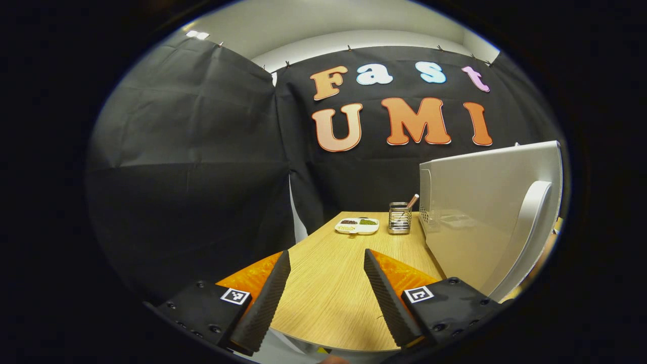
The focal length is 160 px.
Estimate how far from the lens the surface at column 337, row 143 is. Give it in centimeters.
91.3 cm, roughly.
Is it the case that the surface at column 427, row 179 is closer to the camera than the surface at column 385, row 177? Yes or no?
yes
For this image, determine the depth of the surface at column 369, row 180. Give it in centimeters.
87.9 cm from the camera.
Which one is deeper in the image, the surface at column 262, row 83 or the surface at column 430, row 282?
The surface at column 262, row 83.
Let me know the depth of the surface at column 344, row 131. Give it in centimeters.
Depth: 88.4 cm.
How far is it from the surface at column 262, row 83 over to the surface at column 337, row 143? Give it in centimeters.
Around 76.6 cm, point to point.
